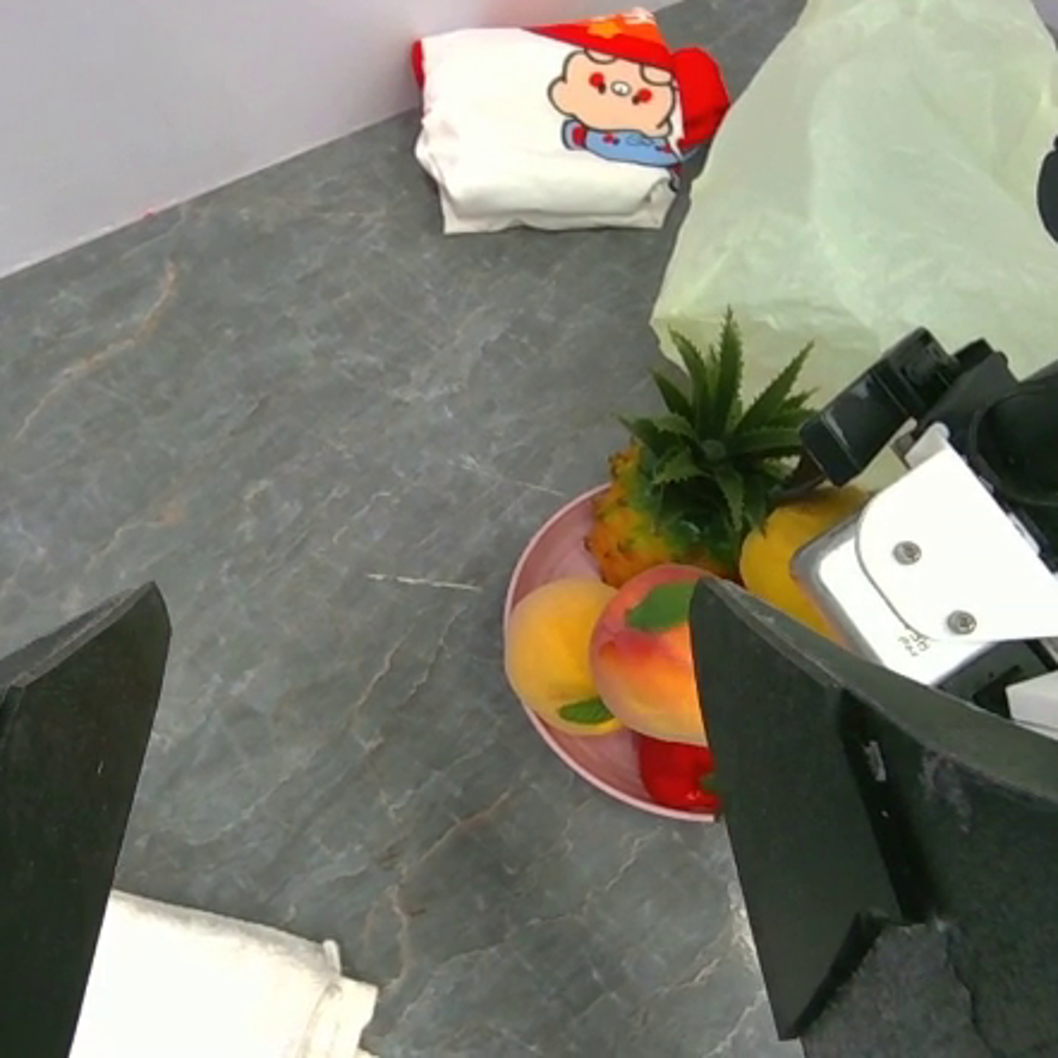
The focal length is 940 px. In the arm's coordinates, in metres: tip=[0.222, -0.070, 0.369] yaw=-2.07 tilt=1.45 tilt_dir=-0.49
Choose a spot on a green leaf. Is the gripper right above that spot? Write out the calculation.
Green leaf: at (664, 609)
Where the gripper would land: (490, 930)
Offset right in the picture ≈ 0.079 m
Offset up in the picture ≈ 0.102 m
Picture right, in the arm's axes = (cos(yaw), sin(yaw)) = (cos(-2.07), sin(-2.07)) = (-0.479, -0.878)
Picture up, in the arm's axes = (-sin(yaw), cos(yaw)) = (0.878, -0.479)
Move = offset right × picture right + offset up × picture up = 0.079 × (-0.479, -0.878) + 0.102 × (0.878, -0.479) = (0.052, -0.118) m
New position = tip + move = (0.222, -0.070) + (0.052, -0.118) = (0.274, -0.188) m
Length of the move = √(0.052² + (-0.118)²) = 0.129 m
Lined up (within 0.02 m)? 0.129 ≥ 0.02, so no
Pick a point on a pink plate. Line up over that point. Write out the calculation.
Pink plate: at (556, 554)
Where the gripper would land: (490, 930)
Offset right in the picture ≈ 0.045 m
Offset up in the picture ≈ 0.195 m
Picture right, in the arm's axes = (cos(yaw), sin(yaw)) = (cos(-2.07), sin(-2.07)) = (-0.479, -0.878)
Picture up, in the arm's axes = (-sin(yaw), cos(yaw)) = (0.878, -0.479)
Move = offset right × picture right + offset up × picture up = 0.045 × (-0.479, -0.878) + 0.195 × (0.878, -0.479) = (0.150, -0.133) m
New position = tip + move = (0.222, -0.070) + (0.150, -0.133) = (0.372, -0.203) m
Length of the move = √(0.150² + (-0.133)²) = 0.200 m
Already lined up (within 0.02 m)? 0.200 ≥ 0.02, so no
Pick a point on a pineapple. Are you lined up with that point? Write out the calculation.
Pineapple: at (700, 472)
Where the gripper would land: (490, 930)
Offset right in the picture ≈ 0.098 m
Offset up in the picture ≈ 0.156 m
Picture right, in the arm's axes = (cos(yaw), sin(yaw)) = (cos(-2.07), sin(-2.07)) = (-0.479, -0.878)
Picture up, in the arm's axes = (-sin(yaw), cos(yaw)) = (0.878, -0.479)
Move = offset right × picture right + offset up × picture up = 0.098 × (-0.479, -0.878) + 0.156 × (0.878, -0.479) = (0.090, -0.161) m
New position = tip + move = (0.222, -0.070) + (0.090, -0.161) = (0.312, -0.231) m
Length of the move = √(0.090² + (-0.161)²) = 0.184 m
Lined up (within 0.02 m)? 0.184 ≥ 0.02, so no
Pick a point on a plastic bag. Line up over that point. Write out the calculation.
Plastic bag: at (865, 209)
Where the gripper would land: (490, 930)
Offset right in the picture ≈ 0.203 m
Offset up in the picture ≈ 0.303 m
Picture right, in the arm's axes = (cos(yaw), sin(yaw)) = (cos(-2.07), sin(-2.07)) = (-0.479, -0.878)
Picture up, in the arm's axes = (-sin(yaw), cos(yaw)) = (0.878, -0.479)
Move = offset right × picture right + offset up × picture up = 0.203 × (-0.479, -0.878) + 0.303 × (0.878, -0.479) = (0.169, -0.323) m
New position = tip + move = (0.222, -0.070) + (0.169, -0.323) = (0.391, -0.393) m
Length of the move = √(0.169² + (-0.323)²) = 0.365 m
Already lined up (within 0.02 m)? 0.365 ≥ 0.02, so no
